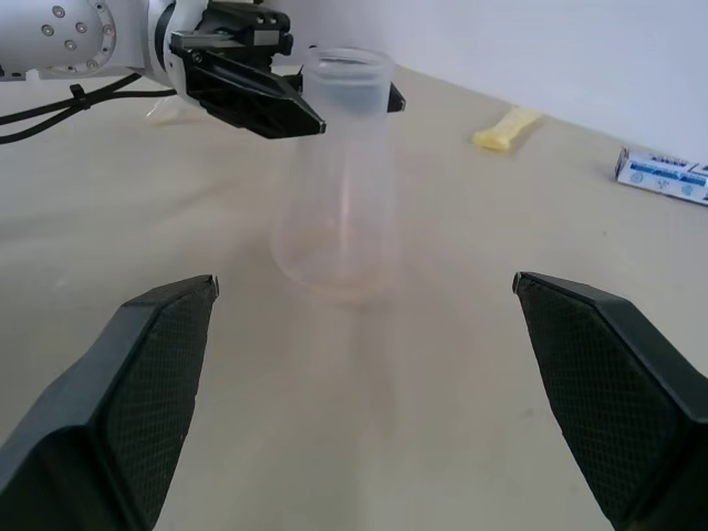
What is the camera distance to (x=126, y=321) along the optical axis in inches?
2.81

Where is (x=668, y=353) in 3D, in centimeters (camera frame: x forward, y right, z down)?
(6.4, 4.8, 1.3)

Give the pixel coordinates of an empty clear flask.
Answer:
(337, 177)

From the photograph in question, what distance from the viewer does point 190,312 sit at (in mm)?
86

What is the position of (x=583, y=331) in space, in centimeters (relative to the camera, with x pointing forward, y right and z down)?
(7.5, 4.1, 1.2)

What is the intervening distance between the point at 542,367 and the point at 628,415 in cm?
2.7

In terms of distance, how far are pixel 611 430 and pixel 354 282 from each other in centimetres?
21.1

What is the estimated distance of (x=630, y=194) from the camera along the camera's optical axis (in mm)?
459

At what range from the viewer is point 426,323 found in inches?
9.89

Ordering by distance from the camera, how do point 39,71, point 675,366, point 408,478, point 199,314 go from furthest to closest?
point 39,71, point 408,478, point 199,314, point 675,366

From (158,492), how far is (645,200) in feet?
1.705

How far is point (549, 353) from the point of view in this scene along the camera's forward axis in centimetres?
8.7

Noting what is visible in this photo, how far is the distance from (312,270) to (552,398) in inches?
8.14

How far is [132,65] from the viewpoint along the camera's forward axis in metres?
0.268

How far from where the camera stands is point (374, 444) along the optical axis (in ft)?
0.600

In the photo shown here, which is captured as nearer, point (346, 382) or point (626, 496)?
point (626, 496)

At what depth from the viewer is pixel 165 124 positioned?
470mm

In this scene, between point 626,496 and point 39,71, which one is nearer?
point 626,496
